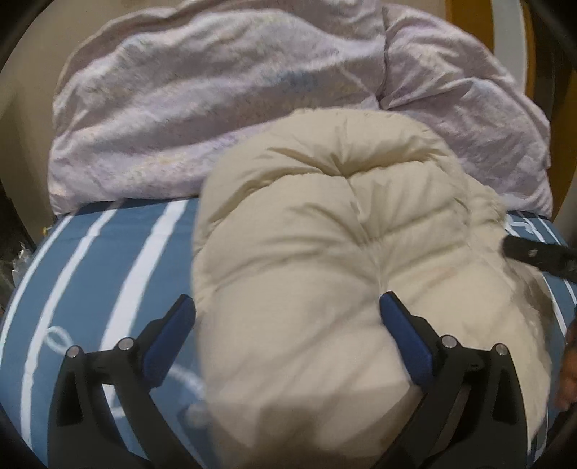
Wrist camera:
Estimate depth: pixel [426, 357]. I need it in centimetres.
about 6.0 centimetres
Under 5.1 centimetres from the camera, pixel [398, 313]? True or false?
false
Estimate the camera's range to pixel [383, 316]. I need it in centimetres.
about 9.9 centimetres
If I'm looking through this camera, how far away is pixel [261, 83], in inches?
about 8.6 inches
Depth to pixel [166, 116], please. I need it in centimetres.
about 22.6 centimetres
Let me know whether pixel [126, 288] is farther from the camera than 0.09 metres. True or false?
true
